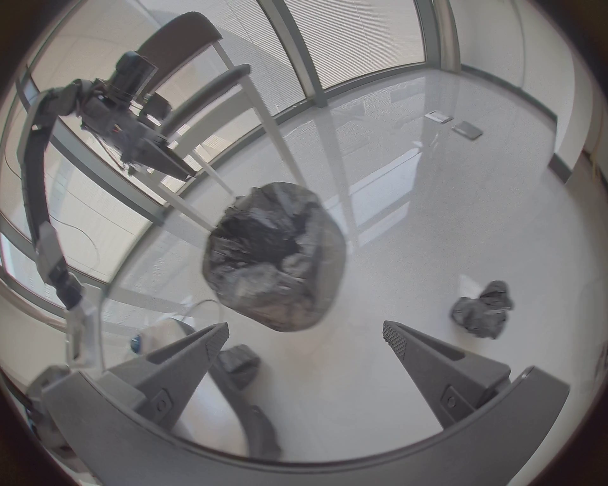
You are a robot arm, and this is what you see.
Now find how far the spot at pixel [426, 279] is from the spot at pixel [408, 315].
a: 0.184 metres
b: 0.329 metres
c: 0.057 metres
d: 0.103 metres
d
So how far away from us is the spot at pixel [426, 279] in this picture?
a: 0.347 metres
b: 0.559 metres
a
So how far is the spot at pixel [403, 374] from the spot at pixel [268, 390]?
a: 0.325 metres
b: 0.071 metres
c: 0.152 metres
a
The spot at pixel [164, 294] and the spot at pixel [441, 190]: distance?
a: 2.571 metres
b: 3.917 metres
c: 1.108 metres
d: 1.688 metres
c
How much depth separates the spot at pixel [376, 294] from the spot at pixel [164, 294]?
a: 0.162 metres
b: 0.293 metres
a
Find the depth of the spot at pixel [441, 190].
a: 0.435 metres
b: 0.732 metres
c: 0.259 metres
a
